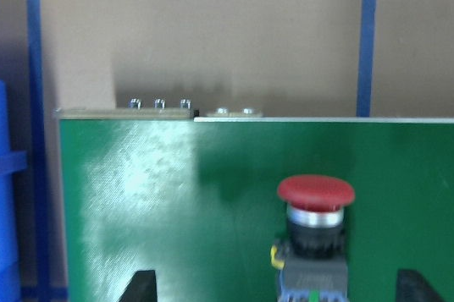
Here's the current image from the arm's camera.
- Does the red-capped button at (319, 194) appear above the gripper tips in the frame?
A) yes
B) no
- A) yes
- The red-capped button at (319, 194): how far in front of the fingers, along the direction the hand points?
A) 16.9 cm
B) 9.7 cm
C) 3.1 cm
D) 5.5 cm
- D) 5.5 cm
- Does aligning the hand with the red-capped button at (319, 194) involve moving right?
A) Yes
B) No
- A) Yes
